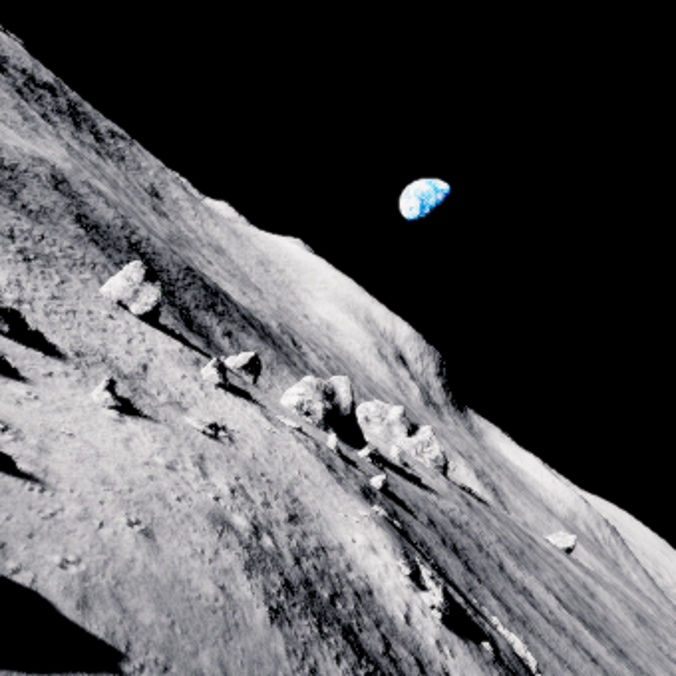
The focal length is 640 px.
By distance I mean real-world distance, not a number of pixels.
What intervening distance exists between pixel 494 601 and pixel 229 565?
44.2m

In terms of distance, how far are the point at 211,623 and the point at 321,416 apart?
2284 inches

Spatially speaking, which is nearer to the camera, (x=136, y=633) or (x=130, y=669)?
(x=130, y=669)

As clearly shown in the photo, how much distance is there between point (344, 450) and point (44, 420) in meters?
47.9

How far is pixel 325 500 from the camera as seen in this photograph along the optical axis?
39.7 metres

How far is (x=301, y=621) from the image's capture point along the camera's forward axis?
21354 mm

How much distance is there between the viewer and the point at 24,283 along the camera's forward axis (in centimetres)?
4770

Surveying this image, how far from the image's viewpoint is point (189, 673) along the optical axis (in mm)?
14090

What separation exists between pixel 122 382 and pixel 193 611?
79.4 feet

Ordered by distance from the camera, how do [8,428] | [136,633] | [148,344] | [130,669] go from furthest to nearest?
[148,344] > [8,428] > [136,633] > [130,669]

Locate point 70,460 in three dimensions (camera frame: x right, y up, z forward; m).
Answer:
(-8.75, -3.85, 20.82)

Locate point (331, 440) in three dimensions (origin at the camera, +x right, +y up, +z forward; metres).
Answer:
(-0.90, -8.73, 59.07)

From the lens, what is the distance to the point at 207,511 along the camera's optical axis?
24.7m

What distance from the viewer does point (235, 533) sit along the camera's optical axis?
24.4 meters

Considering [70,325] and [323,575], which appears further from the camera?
[70,325]

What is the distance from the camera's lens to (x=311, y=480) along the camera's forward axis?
4226cm

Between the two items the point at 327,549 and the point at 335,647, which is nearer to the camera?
the point at 335,647

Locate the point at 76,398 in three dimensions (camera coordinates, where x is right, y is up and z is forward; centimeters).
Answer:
(-1253, -276, 3013)

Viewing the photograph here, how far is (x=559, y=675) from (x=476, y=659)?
25.7 meters

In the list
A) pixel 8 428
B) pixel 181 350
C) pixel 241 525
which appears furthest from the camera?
pixel 181 350

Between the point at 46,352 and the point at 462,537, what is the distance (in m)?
55.1

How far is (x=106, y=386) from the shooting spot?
105 feet

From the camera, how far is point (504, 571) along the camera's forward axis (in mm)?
78255
